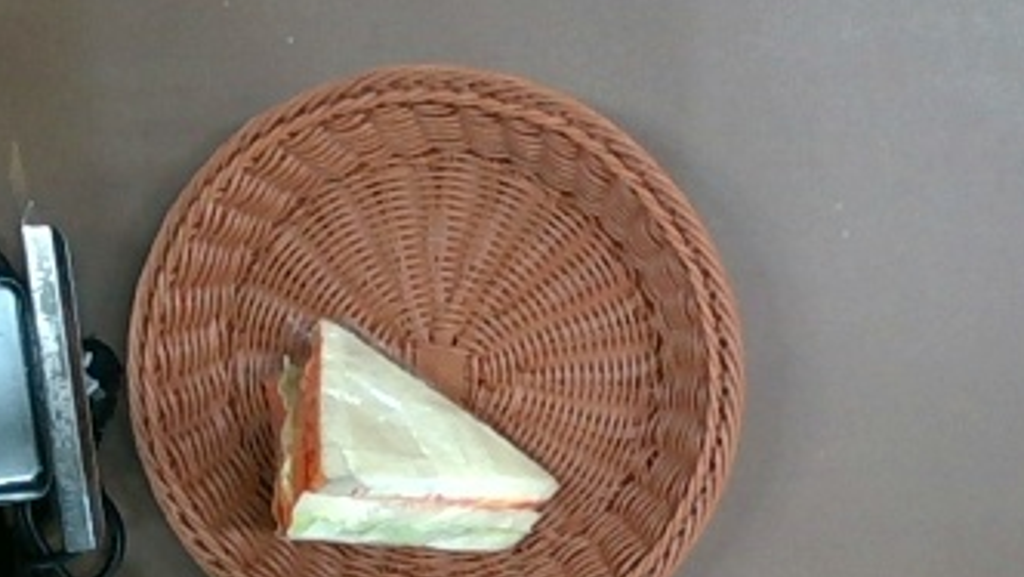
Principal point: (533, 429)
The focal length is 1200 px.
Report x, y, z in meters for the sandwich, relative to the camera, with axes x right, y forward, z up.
(-0.057, 0.528, -0.015)

